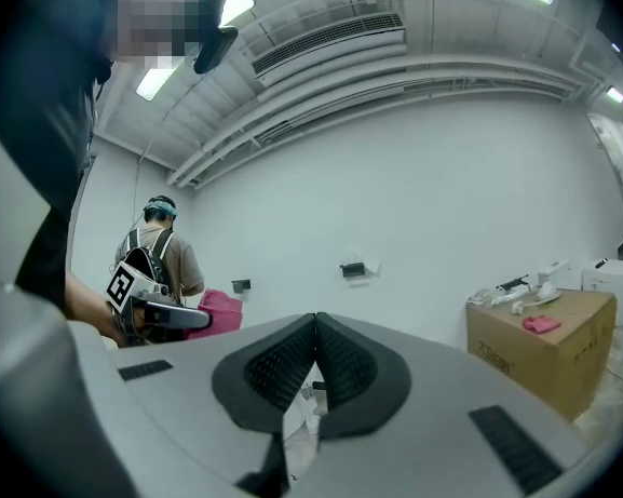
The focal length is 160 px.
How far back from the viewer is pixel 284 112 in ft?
4.008

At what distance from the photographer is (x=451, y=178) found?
95.1 centimetres

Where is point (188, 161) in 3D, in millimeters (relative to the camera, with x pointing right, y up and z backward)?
(-1481, 1014, -1547)

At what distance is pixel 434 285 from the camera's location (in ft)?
3.205

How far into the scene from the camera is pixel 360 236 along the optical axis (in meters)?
1.217

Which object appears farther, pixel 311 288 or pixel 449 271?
pixel 311 288

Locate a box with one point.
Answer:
(541, 342)

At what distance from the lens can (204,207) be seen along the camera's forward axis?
6.852ft

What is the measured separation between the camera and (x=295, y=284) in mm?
1404

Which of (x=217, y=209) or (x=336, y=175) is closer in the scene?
(x=336, y=175)

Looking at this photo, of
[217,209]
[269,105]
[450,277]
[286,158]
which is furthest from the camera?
[217,209]

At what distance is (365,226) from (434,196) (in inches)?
23.04

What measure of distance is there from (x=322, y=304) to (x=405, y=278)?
666 mm

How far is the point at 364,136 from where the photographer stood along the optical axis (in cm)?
125.3

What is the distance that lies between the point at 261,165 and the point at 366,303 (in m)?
1.744

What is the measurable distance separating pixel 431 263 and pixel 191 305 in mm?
2819

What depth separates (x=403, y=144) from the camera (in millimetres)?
1114

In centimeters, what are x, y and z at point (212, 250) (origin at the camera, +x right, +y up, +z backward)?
(-125.6, -2.6, -191.4)
